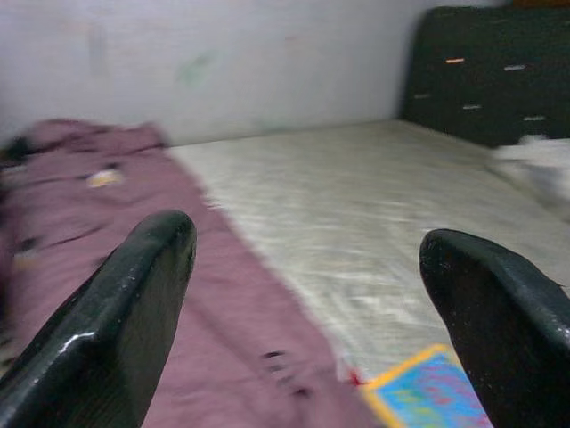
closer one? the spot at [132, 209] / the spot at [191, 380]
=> The spot at [191, 380].
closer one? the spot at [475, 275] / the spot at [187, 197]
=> The spot at [475, 275].
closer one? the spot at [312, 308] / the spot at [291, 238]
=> The spot at [312, 308].
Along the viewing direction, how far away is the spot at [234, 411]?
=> Roughly 43.1 cm.
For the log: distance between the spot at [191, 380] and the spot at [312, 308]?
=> Roughly 24.3 cm.
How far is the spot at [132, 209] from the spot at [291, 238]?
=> Roughly 38.1 cm.
